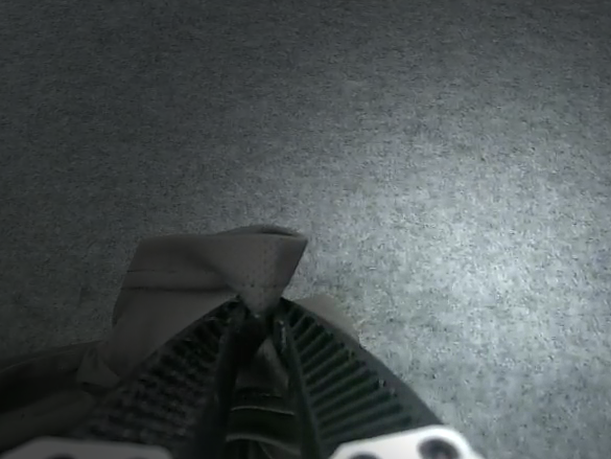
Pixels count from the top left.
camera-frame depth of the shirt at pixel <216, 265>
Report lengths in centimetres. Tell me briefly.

13.9 centimeters or so.

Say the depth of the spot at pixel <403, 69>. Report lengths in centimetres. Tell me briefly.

It's about 34.3 centimeters away.

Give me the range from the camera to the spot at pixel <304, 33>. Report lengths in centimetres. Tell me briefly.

36.8 centimeters, roughly.

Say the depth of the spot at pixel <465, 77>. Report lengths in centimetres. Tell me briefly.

The camera is 33.4 centimeters from the spot at pixel <465, 77>.

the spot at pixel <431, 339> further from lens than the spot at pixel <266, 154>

no

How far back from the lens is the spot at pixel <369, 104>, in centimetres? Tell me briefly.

Around 32.9 centimeters.

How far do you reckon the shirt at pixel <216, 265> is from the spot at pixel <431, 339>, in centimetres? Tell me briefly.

About 14.9 centimeters apart.

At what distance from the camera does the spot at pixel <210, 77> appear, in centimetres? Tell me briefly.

I'd say 34.9 centimeters.

